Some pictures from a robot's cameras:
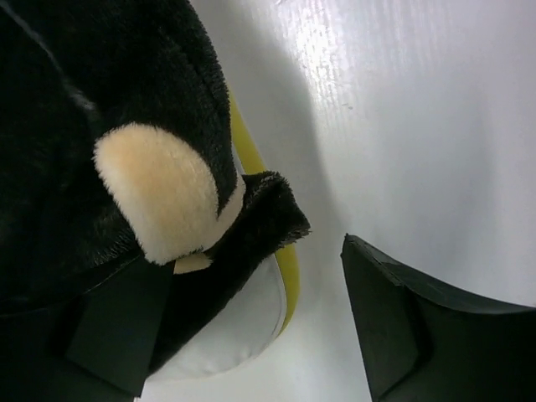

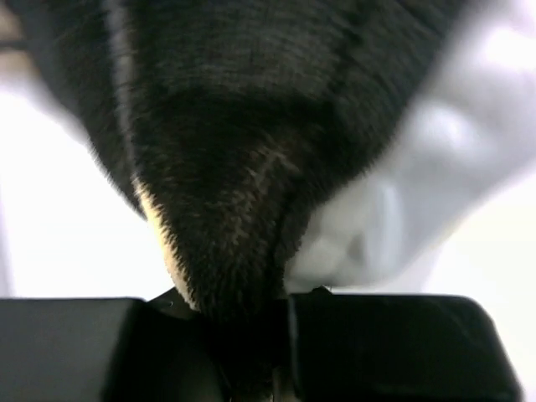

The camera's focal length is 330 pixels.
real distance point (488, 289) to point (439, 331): 10.4 inches
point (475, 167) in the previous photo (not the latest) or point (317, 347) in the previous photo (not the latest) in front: Point (475, 167) in the previous photo (not the latest)
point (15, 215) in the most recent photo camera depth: 20.6 inches
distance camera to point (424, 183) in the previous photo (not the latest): 7.7 inches
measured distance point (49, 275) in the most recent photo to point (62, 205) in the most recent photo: 6.0 inches
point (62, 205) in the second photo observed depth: 19.5 inches
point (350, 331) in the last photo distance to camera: 1.3 inches
